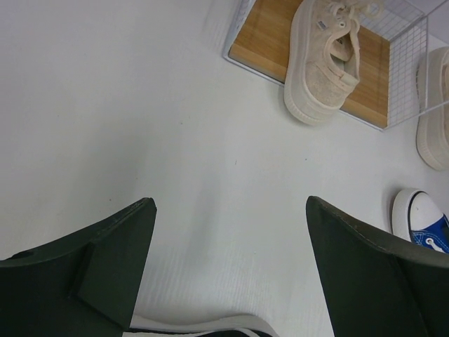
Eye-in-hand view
1. To reach the beige shoe located at (323, 75), does the black-and-white sneaker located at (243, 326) need to go left or right, judging by the image?
Right.
2. With the gripper held still, toward which side of the image should the blue shoe located at (418, 220) be moved to come in line with it?
Left.
3. Toward the blue shoe located at (418, 220), does the black-and-white sneaker need to move up or down in the image?
Up.
4. Quick one: in the image, is the black-and-white sneaker down or up from the beige shoe located at (323, 75)?
Down.
